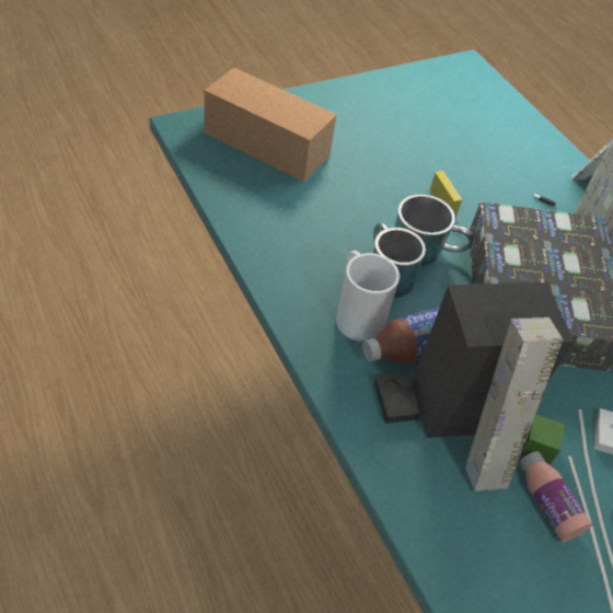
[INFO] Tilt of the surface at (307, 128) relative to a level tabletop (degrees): 0
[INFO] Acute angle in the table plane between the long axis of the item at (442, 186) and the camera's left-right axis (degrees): 71
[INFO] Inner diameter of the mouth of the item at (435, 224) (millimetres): 83
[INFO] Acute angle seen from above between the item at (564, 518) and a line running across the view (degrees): 67
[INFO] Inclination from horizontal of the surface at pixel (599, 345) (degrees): 89
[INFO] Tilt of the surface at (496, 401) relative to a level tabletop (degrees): 90
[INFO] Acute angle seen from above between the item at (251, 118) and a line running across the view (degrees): 32
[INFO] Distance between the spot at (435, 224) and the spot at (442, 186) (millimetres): 86
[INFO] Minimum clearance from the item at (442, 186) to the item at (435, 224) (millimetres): 51
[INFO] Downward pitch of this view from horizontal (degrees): 50
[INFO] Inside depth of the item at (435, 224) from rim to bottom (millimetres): 73
